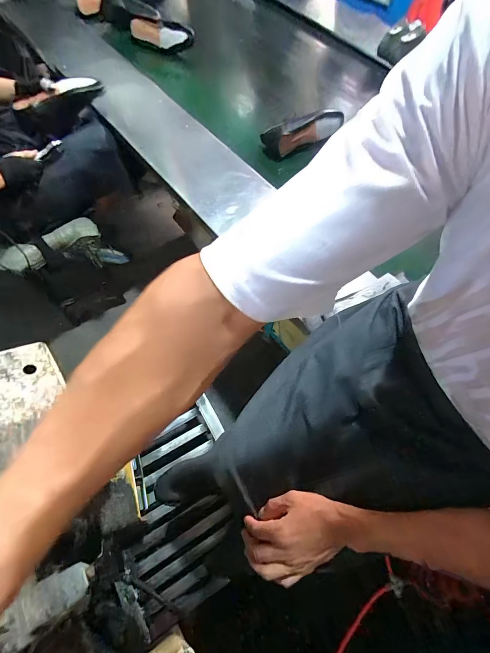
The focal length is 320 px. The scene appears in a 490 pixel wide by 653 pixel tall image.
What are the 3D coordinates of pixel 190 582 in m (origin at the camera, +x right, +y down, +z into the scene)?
(-0.152, 0.715, 0.898)

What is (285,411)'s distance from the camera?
533 millimetres

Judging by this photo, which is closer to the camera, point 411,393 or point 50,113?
point 411,393

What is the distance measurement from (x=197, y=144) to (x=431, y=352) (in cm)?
97.6

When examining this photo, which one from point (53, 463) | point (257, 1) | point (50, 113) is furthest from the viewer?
point (257, 1)

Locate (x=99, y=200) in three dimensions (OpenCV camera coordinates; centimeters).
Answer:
(-51.3, -44.6, 113.7)

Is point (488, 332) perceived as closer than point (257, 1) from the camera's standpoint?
Yes

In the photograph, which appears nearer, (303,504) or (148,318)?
(148,318)

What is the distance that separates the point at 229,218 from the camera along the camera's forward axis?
2.786 feet

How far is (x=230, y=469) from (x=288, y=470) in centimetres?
9.3

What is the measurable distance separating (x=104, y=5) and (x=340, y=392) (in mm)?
1740

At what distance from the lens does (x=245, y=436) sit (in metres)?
0.533

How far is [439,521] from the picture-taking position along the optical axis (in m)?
0.416

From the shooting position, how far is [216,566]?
92.7 centimetres

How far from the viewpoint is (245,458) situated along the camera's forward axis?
1.706ft

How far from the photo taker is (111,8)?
4.335 ft

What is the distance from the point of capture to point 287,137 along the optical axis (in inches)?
37.38

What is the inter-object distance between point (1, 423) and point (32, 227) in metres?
0.809

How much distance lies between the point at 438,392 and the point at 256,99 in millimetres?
1979

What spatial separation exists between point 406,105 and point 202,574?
1.124 metres

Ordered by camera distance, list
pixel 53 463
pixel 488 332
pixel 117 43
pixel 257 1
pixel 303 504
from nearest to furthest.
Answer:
pixel 53 463 → pixel 488 332 → pixel 303 504 → pixel 117 43 → pixel 257 1

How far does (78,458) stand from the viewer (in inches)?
7.87

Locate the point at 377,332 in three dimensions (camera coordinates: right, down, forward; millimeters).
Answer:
(218, 10, 538)
